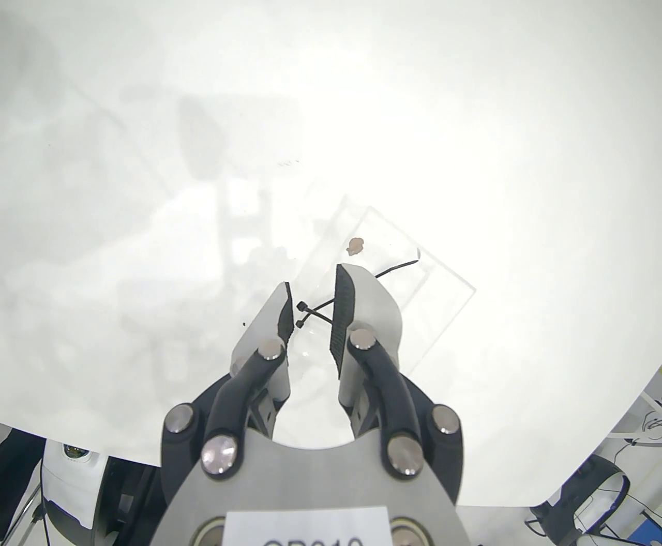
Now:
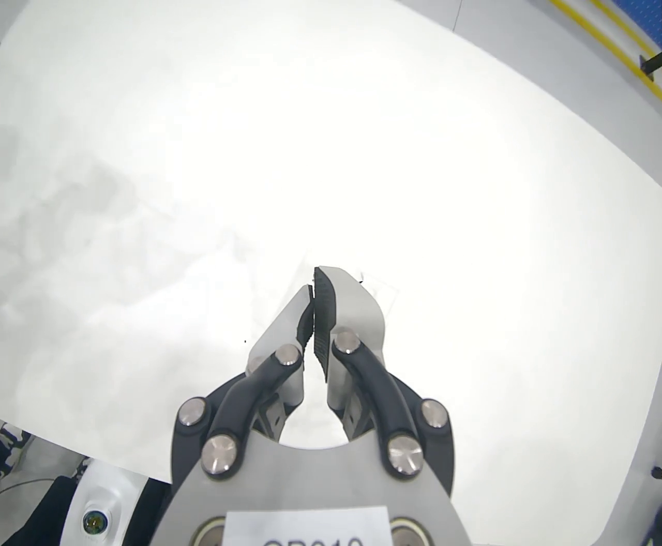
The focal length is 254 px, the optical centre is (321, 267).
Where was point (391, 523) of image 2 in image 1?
on the gripper
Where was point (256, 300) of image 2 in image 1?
[264, 272]
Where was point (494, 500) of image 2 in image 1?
[480, 475]
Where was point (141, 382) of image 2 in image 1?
[105, 366]
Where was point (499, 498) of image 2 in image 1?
[484, 473]
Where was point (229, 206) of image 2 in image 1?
[226, 118]
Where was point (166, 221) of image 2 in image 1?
[120, 134]
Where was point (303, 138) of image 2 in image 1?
[362, 9]
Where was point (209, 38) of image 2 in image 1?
out of view
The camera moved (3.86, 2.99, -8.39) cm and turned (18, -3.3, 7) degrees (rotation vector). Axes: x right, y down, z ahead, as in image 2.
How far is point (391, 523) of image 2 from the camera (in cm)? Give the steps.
Match in image 1: it moves with the camera, so can't triangulate
Depth by eye ≈ 4.6 cm
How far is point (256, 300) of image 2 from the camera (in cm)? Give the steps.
Match in image 1: (264, 272)
Lens distortion: small
Without the rotation = (264, 272) rotated by (-18, 3.3, -7) degrees = (282, 361)
Parallax in y = 361 - 300 = 61 px
Pixels from centre = 361 - 267 = 94 px
Depth = (focal length · move down - pixels from centre · move ahead) / parallax = (254 · 2.99 - 94 · (-8.39)) / 61 = (759.46 - (-788.66)) / 61 = 1548.12 / 61 = 25.4 cm
